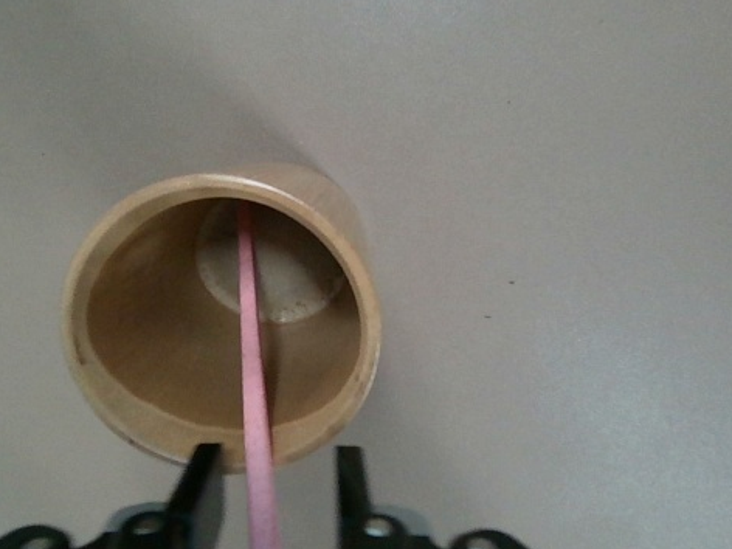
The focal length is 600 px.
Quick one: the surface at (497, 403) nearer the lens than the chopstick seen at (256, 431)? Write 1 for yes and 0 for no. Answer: 0
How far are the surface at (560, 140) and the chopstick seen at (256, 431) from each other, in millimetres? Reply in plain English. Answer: Close to 185 millimeters.
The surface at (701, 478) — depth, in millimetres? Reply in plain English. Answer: It's about 303 millimeters away.
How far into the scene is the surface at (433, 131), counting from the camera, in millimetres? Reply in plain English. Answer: Around 263 millimeters.
